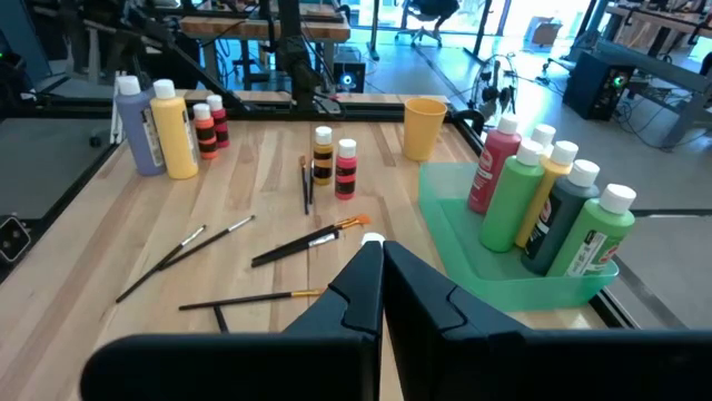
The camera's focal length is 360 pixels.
Poking the yellow paint bottle near [169, 110] so it drifts away from the ochre bottle near [323, 135]: left or right side, as the camera sees it? Answer: right
If the ochre bottle near [323, 135] is going to bump into the yellow paint bottle near [169, 110] by moving sideways, it has to move which way in the picture, right or left? Answer: left
